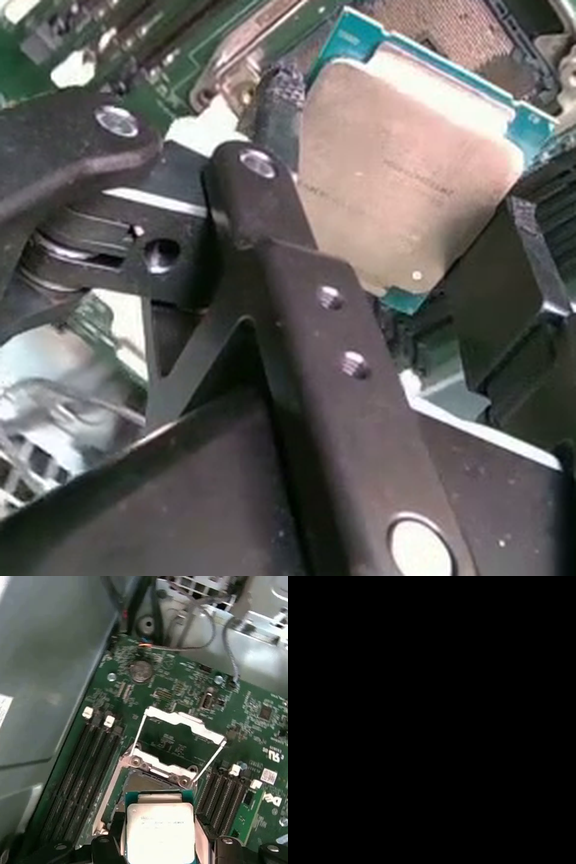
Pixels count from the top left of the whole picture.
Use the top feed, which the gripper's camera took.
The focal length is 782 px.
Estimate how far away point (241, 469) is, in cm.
7.0
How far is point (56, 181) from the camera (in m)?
0.090
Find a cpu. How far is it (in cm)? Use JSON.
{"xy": [421, 183], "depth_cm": 15.1}
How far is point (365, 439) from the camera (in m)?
0.071
